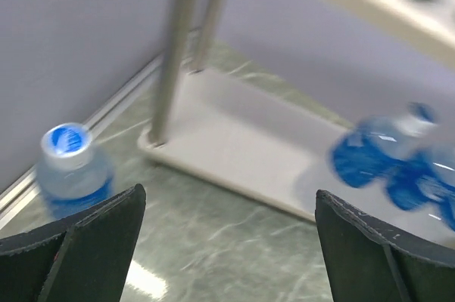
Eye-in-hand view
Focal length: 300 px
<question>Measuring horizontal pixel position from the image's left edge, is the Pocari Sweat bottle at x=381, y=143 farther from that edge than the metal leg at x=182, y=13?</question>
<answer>Yes</answer>
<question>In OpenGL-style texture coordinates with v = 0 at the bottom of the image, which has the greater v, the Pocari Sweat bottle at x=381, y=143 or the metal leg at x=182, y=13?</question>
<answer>The metal leg</answer>
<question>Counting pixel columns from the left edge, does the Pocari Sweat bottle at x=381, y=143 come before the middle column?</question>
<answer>No</answer>
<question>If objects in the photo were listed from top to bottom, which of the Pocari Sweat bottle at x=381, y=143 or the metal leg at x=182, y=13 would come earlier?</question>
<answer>The metal leg</answer>
